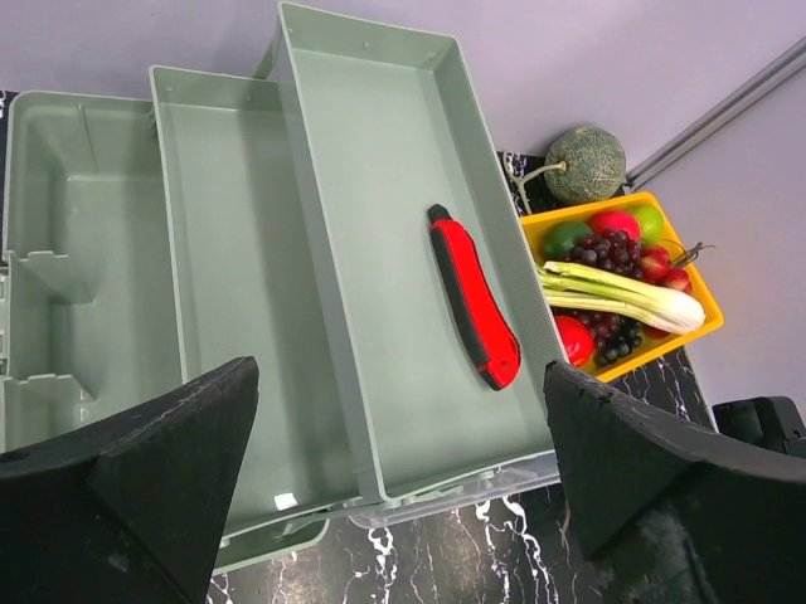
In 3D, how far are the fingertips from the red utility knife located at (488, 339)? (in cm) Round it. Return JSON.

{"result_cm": 22}

